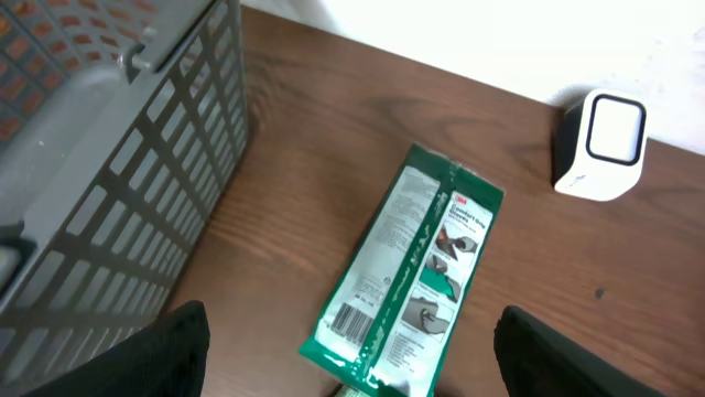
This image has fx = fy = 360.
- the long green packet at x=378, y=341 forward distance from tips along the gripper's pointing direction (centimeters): 19.0
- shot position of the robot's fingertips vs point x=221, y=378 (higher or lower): higher
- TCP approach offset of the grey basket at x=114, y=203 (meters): 0.100
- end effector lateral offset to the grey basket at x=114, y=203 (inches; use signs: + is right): -5.1
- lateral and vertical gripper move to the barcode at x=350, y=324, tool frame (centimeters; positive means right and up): [-0.4, -20.3]
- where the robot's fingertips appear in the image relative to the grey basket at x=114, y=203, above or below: below
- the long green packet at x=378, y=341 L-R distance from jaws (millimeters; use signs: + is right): 24
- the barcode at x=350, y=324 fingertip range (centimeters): 28.4
